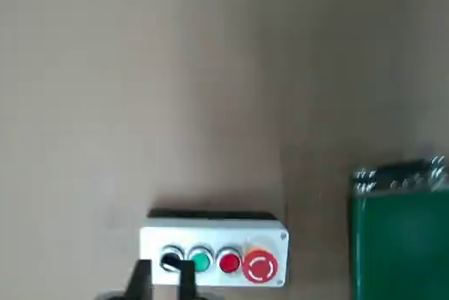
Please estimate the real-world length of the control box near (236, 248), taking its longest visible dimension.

about 17 cm

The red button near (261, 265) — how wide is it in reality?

about 4 cm

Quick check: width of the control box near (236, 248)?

about 9 cm

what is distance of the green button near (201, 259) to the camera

about 38 cm

